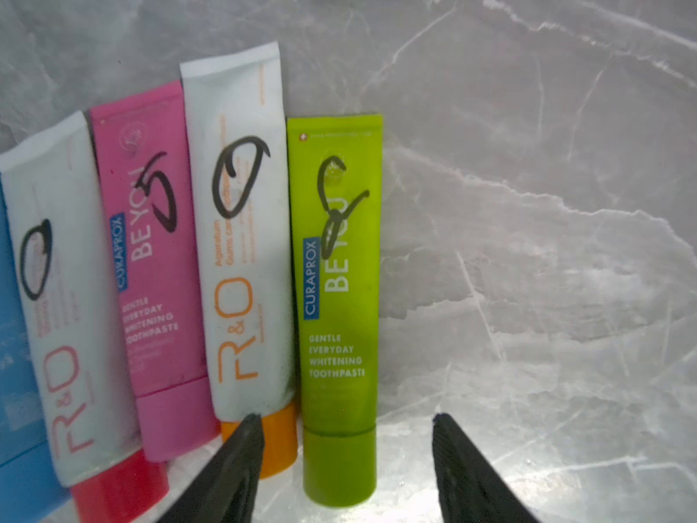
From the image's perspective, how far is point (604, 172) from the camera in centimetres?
14.1

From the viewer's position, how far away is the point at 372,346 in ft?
0.361

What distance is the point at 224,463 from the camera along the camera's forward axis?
2.78 inches

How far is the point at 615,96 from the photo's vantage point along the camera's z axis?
0.477 ft

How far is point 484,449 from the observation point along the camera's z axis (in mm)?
129

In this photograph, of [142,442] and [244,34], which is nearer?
[142,442]

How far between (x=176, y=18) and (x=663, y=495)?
0.314 m

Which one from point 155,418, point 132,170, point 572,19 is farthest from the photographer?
point 572,19

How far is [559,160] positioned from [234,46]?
0.563 feet

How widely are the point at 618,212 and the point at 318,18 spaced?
0.576 feet

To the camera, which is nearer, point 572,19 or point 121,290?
point 121,290

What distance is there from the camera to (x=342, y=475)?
4.27 inches

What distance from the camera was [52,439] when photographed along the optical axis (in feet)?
0.342

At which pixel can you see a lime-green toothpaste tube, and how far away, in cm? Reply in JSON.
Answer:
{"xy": [340, 294], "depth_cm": 11.1}

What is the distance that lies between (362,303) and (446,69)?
12.2 centimetres

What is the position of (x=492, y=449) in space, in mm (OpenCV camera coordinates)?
(64, 79, 129)

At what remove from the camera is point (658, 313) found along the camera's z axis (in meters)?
0.134

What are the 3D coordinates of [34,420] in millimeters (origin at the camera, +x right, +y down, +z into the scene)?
(-116, 55, 109)
